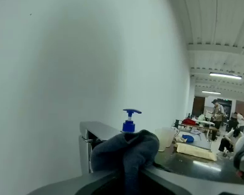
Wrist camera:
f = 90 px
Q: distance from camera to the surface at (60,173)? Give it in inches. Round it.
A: Its depth is about 6 in.
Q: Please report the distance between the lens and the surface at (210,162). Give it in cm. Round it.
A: 25 cm from the camera.
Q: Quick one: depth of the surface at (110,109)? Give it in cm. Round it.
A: I'd estimate 29 cm.
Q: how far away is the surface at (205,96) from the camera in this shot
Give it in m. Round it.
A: It's roughly 3.89 m from the lens.
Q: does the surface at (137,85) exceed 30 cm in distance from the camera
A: Yes
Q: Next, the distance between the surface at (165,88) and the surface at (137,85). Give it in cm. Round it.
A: Straight line: 41 cm.
